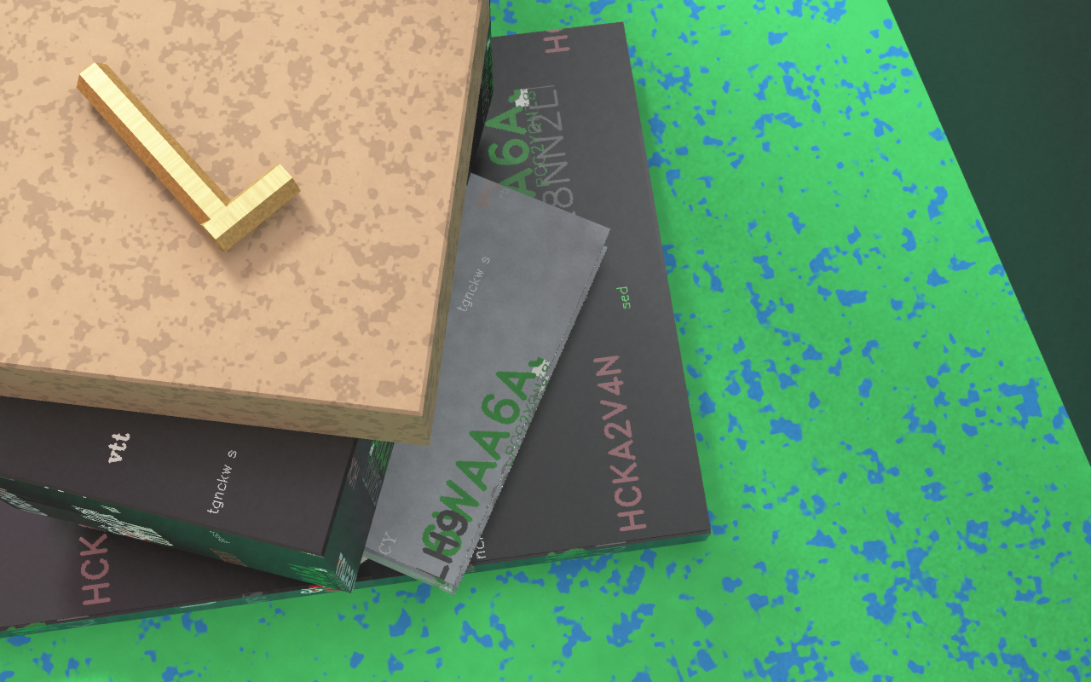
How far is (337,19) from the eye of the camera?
0.375 meters

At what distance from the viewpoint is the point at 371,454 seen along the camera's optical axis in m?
0.407

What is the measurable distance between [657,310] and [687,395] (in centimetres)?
2.8

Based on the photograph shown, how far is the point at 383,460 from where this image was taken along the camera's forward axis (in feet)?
1.422

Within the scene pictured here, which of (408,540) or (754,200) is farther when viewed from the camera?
(754,200)

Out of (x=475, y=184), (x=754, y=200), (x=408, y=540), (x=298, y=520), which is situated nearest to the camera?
(x=298, y=520)

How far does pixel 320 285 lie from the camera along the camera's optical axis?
355 mm

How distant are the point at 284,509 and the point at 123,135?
0.316ft

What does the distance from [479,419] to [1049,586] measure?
182 millimetres

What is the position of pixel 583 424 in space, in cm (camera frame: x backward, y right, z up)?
(-46.7, 1.1, -2.5)

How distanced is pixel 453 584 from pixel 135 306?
5.18 inches

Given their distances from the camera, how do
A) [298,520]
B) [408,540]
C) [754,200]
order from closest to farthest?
[298,520] → [408,540] → [754,200]

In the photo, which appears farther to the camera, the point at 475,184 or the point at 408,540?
the point at 475,184

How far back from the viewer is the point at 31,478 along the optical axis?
37.4cm

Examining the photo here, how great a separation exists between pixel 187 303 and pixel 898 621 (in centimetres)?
23.9

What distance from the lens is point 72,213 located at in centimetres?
35.9

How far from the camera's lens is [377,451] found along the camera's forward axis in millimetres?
416

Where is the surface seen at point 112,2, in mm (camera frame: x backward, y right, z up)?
(-375, -105, 82)

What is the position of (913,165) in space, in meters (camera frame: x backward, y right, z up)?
(-0.510, 0.122, 0.058)

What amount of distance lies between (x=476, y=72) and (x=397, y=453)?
0.119 meters

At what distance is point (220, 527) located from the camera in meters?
0.371

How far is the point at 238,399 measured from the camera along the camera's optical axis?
353mm

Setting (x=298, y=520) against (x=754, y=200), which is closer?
(x=298, y=520)
